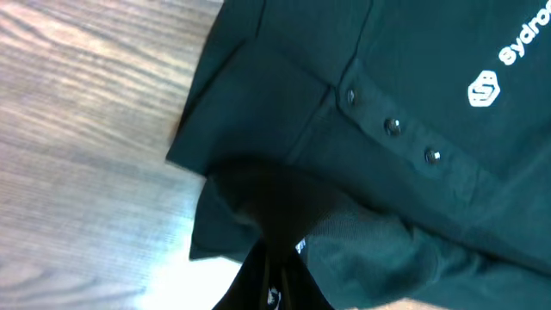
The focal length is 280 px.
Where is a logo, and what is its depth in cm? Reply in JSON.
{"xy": [486, 89], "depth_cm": 18.9}
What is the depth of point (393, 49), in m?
0.176
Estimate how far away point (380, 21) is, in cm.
16.9
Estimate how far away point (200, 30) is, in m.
0.159
